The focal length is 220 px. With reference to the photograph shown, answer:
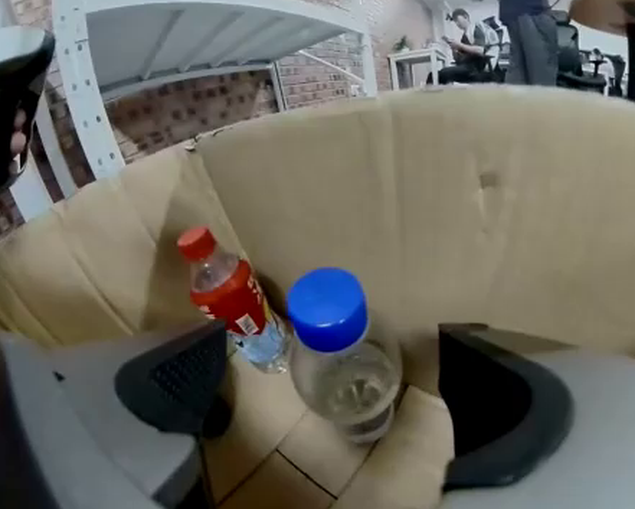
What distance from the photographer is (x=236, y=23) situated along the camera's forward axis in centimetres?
38.8

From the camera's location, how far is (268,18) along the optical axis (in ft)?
1.302

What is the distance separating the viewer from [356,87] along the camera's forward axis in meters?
1.567

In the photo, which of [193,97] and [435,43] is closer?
[193,97]

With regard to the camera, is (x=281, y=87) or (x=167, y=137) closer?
(x=167, y=137)

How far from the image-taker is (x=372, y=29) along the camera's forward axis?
1.546m

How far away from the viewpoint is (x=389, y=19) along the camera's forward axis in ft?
5.657

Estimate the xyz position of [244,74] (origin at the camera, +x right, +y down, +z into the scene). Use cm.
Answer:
(-40.1, -92.2, 87.2)

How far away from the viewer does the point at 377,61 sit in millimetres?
1773

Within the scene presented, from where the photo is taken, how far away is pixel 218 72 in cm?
74.4

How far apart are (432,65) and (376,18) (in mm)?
872

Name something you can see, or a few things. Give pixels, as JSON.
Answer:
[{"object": "blue-capped bottle", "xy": [329, 309]}]

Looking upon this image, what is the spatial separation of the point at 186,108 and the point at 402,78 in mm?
2905

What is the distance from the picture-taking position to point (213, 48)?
521 millimetres

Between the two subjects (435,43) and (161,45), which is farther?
(435,43)

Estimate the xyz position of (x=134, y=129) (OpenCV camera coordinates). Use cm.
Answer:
(-74.5, -46.6, 63.3)

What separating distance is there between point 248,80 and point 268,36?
437 mm

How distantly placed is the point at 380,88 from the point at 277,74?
1626 millimetres
